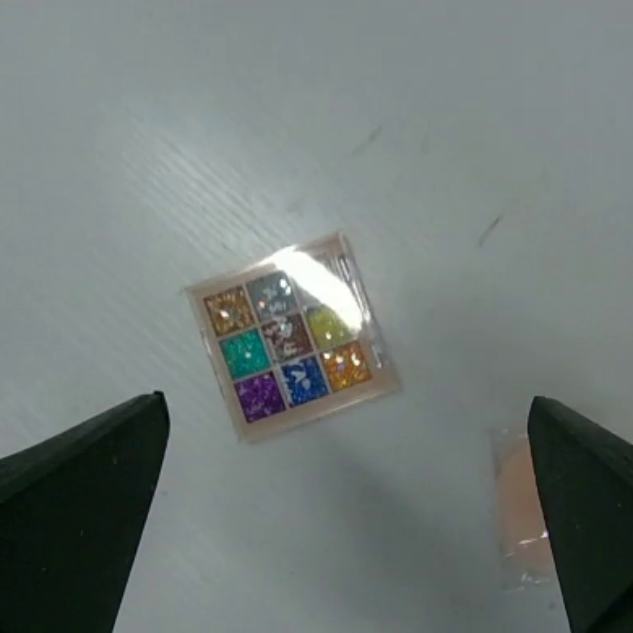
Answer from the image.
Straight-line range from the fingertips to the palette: 129 mm.
